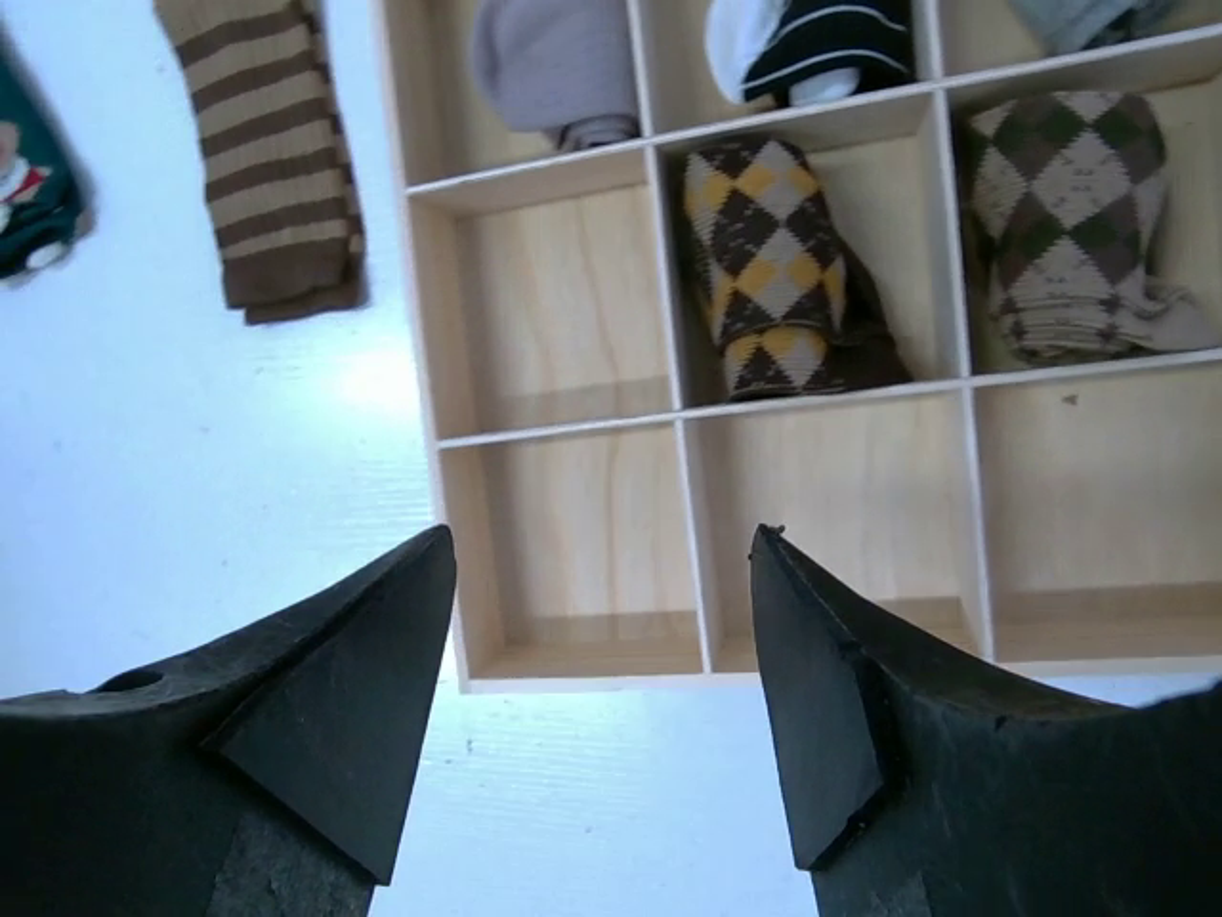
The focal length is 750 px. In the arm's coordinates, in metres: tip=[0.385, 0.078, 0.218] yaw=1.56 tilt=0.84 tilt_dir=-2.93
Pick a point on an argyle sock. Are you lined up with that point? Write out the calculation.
Argyle sock: pixel (1066, 167)
Spot straight below the gripper: (727, 466)
Error right in the image ~ 0.124 m
Error up in the image ~ 0.110 m
Image right, in the arm's axes = (cos(yaw), sin(yaw)) = (cos(1.56), sin(1.56)) = (0.011, 1.000)
Image up, in the arm's axes = (-sin(yaw), cos(yaw)) = (-1.000, 0.011)
Move = error right * image right + error up * image up = 0.124 * (0.011, 1.000) + 0.110 * (-1.000, 0.011) = (-0.109, 0.125) m
Target = tip + move = (0.385, 0.078) + (-0.109, 0.125) = (0.276, 0.203) m
Distance to move = sqrt((-0.109)**2 + 0.125**2) = 0.166 m
Lined up (within 0.02 m)? 0.166 >= 0.02, so no
